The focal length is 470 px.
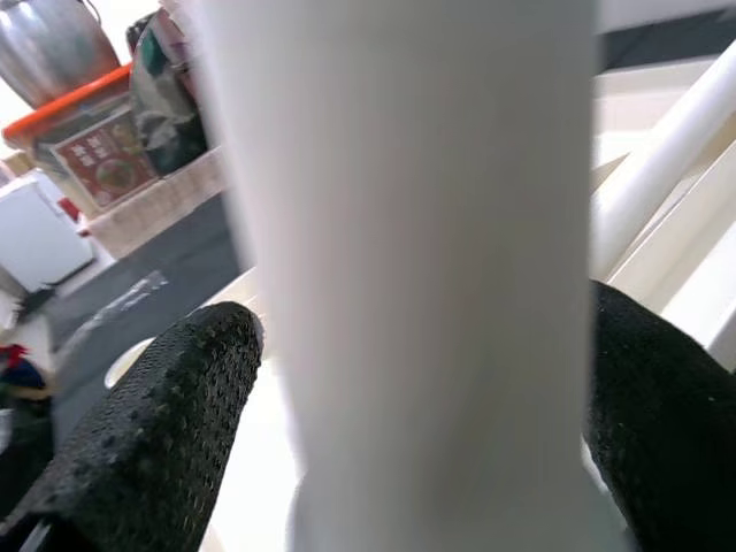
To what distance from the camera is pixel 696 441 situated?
0.062 m

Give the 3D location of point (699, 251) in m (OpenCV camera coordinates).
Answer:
(0.149, -0.011, 0.213)

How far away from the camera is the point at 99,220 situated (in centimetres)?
117.3

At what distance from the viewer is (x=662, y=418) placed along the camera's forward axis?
2.60 inches

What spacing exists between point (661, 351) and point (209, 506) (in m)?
0.073

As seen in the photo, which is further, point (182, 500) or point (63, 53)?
point (63, 53)

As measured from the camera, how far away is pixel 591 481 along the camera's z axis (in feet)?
0.258

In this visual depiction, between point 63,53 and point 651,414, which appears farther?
point 63,53

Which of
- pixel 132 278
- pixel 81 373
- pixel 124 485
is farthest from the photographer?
pixel 132 278

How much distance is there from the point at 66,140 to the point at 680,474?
135.1 cm

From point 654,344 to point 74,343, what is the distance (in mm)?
690

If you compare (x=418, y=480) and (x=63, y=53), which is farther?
(x=63, y=53)

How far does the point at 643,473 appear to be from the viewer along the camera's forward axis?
0.220ft

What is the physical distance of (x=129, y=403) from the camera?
0.210 ft

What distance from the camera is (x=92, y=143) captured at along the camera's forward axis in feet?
3.743

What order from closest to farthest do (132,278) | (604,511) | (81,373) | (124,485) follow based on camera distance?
(124,485), (604,511), (81,373), (132,278)

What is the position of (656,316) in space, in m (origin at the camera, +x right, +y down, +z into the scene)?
(0.047, 0.007, 0.078)

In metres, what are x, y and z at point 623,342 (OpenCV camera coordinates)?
(0.040, 0.011, 0.074)

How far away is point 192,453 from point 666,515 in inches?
2.63

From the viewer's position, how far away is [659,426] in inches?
2.61

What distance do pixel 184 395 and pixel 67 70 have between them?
1.357m

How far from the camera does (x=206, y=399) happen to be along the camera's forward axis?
7.3cm
